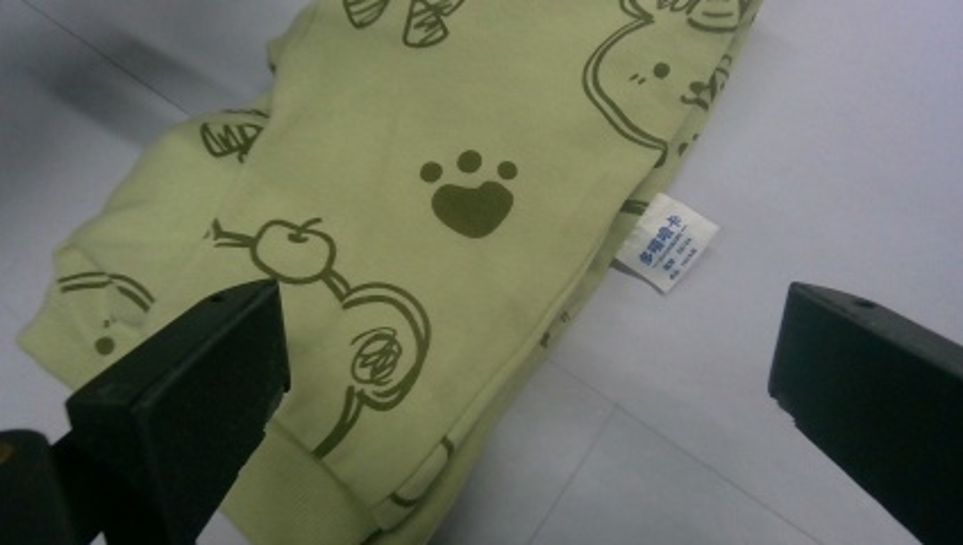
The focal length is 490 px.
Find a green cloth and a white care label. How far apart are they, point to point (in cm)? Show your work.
Green cloth: at (437, 175), depth ≈ 14.6 cm
White care label: at (671, 237), depth ≈ 15.1 cm
Gap in the image plane ≈ 7.3 cm
Depth gap = 15.1 − 14.6 = 0.5 cm
Total distance = √(gap in the image plane² + depth gap²) = √(7.3² + 0.5²) = 7.3 cm
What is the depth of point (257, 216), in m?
0.134
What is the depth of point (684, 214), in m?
0.151
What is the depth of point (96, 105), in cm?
19.3
